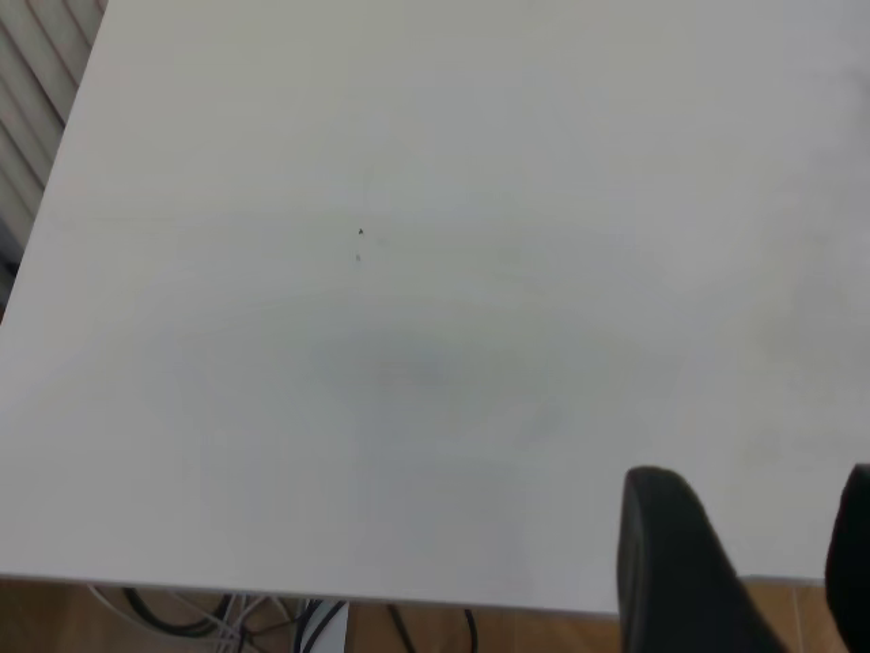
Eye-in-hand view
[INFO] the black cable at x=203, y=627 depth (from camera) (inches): 46
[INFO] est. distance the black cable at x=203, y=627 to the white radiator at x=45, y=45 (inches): 31
